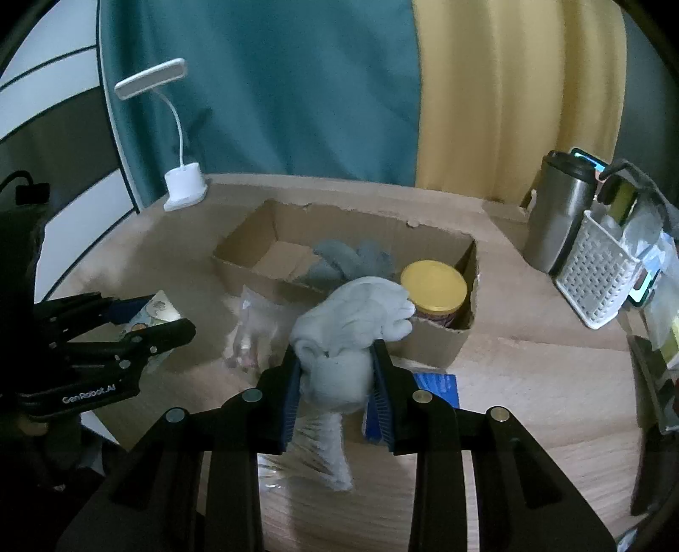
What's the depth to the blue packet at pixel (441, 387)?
183 mm
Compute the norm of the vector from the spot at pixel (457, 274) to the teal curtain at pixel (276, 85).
484 mm
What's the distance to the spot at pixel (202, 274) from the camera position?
329 mm
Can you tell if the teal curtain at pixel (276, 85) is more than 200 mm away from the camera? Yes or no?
yes
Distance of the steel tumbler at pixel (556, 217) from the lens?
239 mm
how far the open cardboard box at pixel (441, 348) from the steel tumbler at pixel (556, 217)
244 mm
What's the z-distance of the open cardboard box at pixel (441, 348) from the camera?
190 mm
